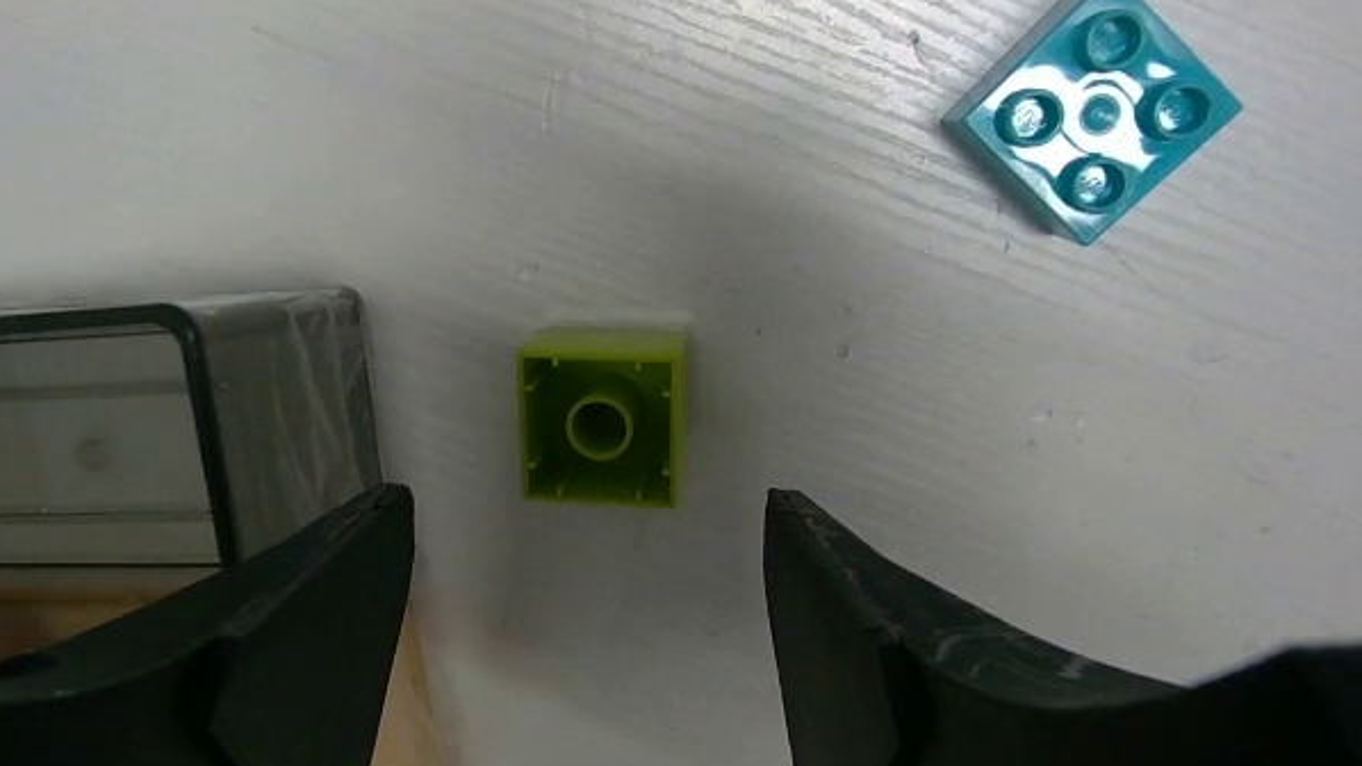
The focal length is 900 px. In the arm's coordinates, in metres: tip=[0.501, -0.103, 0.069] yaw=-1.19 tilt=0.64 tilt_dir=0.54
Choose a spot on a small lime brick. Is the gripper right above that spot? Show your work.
Small lime brick: at (604, 418)
Where the gripper would land: (606, 457)
Error right in the image ≈ -0.001 m
Error up in the image ≈ 0.006 m
Image right, in the arm's axes = (cos(yaw), sin(yaw)) = (cos(-1.19), sin(-1.19)) = (0.372, -0.928)
Image up, in the arm's axes = (-sin(yaw), cos(yaw)) = (0.928, 0.372)
Move = error right × image right + error up × image up = -0.001 × (0.372, -0.928) + 0.006 × (0.928, 0.372) = (0.005, 0.003) m
Goal = tip + move = (0.501, -0.103) + (0.005, 0.003) = (0.506, -0.100) m
Length of the move = √(0.005² + 0.003²) = 0.006 m
Lined up (within 0.02 m)? 0.006 < 0.02, so yes
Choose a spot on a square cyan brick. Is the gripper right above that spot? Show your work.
Square cyan brick: at (1094, 106)
Where the gripper would land: (606, 457)
Error right in the image ≈ 0.082 m
Error up in the image ≈ 0.064 m
Image right, in the arm's axes = (cos(yaw), sin(yaw)) = (cos(-1.19), sin(-1.19)) = (0.372, -0.928)
Image up, in the arm's axes = (-sin(yaw), cos(yaw)) = (0.928, 0.372)
Move = error right × image right + error up × image up = 0.082 × (0.372, -0.928) + 0.064 × (0.928, 0.372) = (0.090, -0.052) m
Goal = tip + move = (0.501, -0.103) + (0.090, -0.052) = (0.591, -0.155) m
Length of the move = √(0.090² + (-0.052)²) = 0.104 m
Lined up (within 0.02 m)? 0.104 ≥ 0.02, so no
